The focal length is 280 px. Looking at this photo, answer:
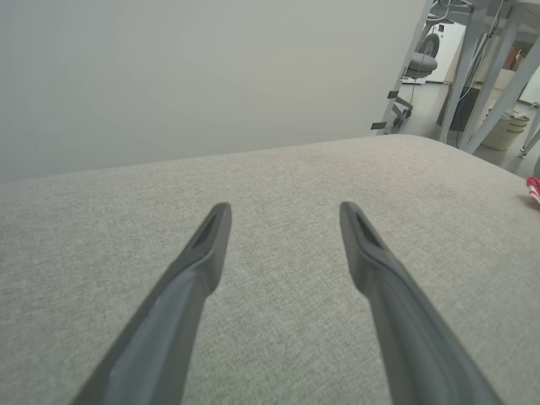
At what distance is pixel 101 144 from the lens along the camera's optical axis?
46.5 cm

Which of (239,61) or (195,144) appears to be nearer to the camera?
(239,61)

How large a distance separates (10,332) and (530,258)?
37.4cm

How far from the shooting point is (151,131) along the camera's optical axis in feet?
1.625

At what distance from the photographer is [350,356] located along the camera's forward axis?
14.0 centimetres

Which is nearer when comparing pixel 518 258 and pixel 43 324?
pixel 43 324

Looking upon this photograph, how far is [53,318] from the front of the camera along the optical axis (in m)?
0.132

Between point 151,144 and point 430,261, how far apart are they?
18.89 inches

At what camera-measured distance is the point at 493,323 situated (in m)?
0.172

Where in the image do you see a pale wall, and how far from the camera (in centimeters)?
(139, 78), 43.9 centimeters

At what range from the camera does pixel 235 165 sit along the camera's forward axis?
1.008 feet

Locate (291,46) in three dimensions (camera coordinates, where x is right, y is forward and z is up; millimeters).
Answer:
(42, 538, 312)

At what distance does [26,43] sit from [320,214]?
0.444m

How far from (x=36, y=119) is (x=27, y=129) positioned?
0.020 m

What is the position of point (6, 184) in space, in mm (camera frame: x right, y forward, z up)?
(-225, 227, 15)

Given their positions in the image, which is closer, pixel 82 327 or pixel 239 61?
pixel 82 327

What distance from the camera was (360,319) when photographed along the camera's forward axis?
15.8cm

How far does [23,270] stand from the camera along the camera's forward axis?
15.2 cm
